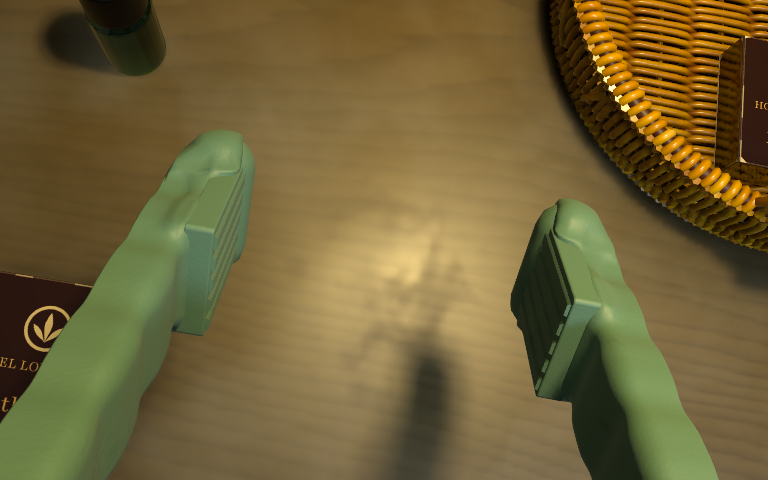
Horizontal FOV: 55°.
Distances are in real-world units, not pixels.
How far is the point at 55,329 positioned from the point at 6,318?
0.016 metres

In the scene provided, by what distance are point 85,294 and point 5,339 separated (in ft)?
0.090

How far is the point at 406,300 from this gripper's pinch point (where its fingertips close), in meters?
0.098

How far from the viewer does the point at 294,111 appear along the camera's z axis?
0.283m

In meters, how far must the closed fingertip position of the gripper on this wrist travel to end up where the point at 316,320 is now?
0.098

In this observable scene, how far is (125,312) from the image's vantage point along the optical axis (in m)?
0.114

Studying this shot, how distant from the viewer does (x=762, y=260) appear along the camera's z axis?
293 mm

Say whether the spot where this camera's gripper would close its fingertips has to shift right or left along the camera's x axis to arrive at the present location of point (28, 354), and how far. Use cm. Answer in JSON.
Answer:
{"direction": "left", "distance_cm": 11.4}

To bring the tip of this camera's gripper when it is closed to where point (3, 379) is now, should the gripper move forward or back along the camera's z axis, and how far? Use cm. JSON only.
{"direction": "forward", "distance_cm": 5.5}

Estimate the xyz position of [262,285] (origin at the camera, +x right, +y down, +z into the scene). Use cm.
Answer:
(-4.4, 1.6, 26.7)

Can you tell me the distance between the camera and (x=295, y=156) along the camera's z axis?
0.916ft

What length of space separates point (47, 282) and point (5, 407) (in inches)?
1.60

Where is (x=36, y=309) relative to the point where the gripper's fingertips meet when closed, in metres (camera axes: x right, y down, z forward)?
(-0.113, 0.025, 0.062)

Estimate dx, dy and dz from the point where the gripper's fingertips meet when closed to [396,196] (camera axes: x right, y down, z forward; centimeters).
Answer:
(0.4, -1.4, 10.4)

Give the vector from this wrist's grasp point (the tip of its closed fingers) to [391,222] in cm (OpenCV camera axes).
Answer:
(0.2, -0.4, 10.1)

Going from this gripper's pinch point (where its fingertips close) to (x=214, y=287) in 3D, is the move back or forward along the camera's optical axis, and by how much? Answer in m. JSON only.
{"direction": "back", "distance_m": 0.029}

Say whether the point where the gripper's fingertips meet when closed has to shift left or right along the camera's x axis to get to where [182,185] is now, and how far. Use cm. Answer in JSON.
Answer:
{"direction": "left", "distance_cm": 4.3}

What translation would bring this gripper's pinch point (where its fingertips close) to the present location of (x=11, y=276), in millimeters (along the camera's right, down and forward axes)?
(-122, 14, 63)

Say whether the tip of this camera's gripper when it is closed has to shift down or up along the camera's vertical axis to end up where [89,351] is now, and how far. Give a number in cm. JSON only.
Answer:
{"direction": "down", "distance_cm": 1.8}

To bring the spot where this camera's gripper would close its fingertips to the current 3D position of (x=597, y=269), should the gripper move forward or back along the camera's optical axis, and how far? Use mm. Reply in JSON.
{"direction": "back", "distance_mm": 19}
